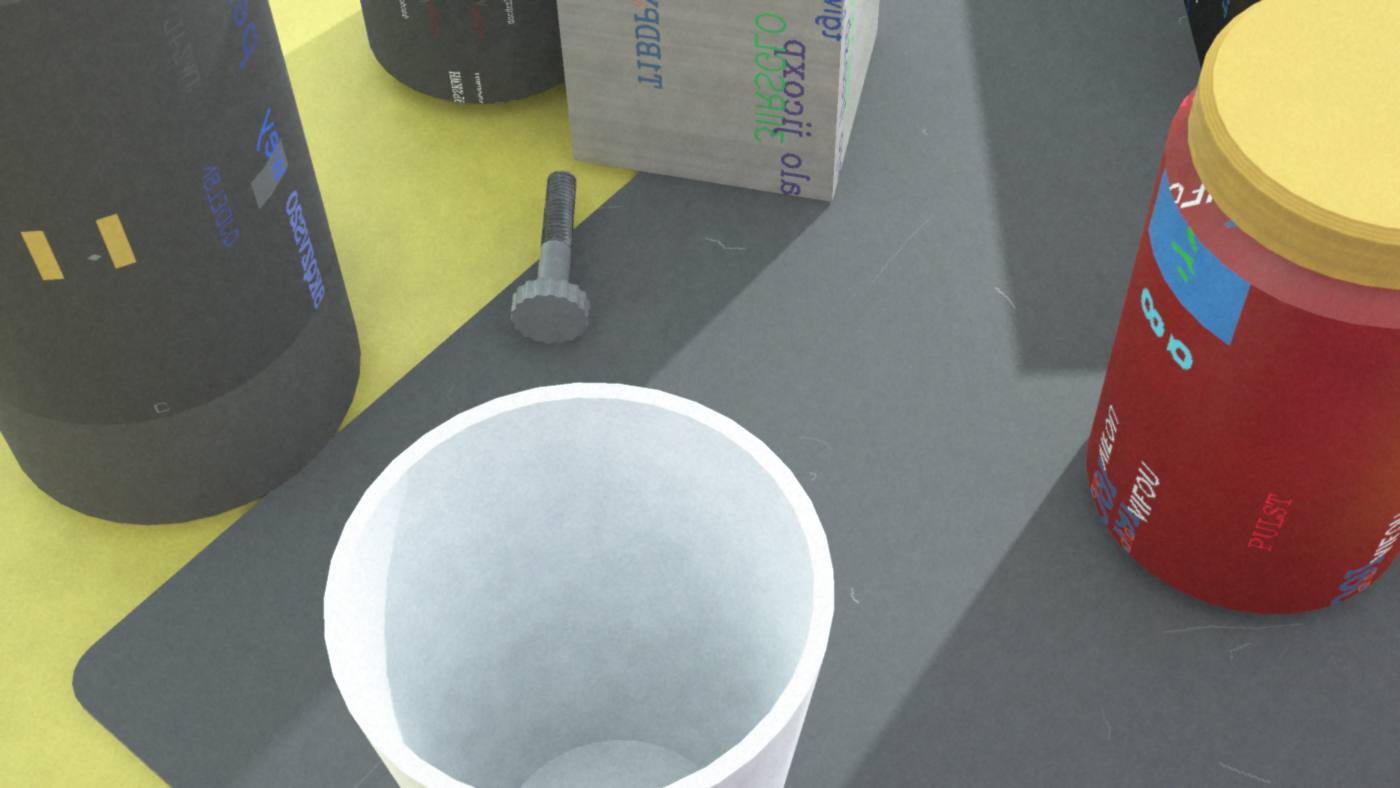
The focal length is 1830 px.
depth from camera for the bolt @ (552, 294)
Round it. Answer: 44cm
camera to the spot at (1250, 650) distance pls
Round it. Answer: 40cm
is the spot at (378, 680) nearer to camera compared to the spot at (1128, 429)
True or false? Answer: true
